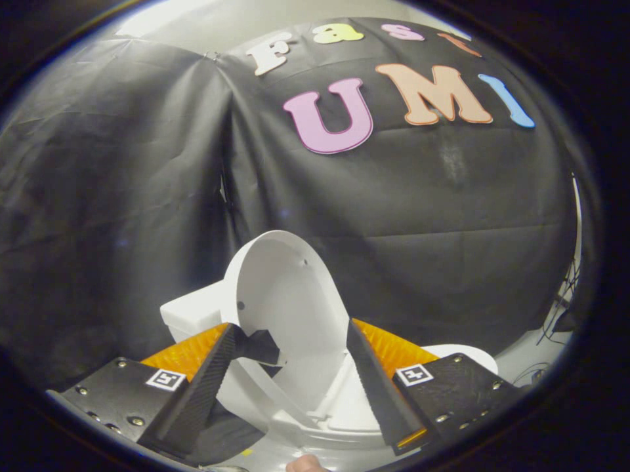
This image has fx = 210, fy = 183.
Depth of the surface at (275, 111) from the viewer? [centimeters] Reply in plain English.
Approximately 75.5 centimeters.

How far into the scene is the surface at (372, 173), counting from the camera? [centimeters] Reply in plain English.
Depth: 65.9 centimeters.

Check which of the surface at (233, 136) and the small square black-and-white marker at (166, 379) is farther from the camera. Reply in plain English.
The surface at (233, 136) lies farther out.

How far from the camera would you say the surface at (267, 141) is? [centimeters] Reply in plain English.
Roughly 77.5 centimeters.

I need the actual distance from the surface at (154, 217) to the surface at (267, 141), not the on-screen one. [centimeters] Reply in plain English.
About 54.1 centimeters apart.

Is the surface at (249, 192) more remote from the camera than the surface at (160, 347)? (yes/no)
yes

I'd like the distance from the camera to the surface at (154, 217). [centimeters] Reply in plain English.
48.8 centimeters from the camera.

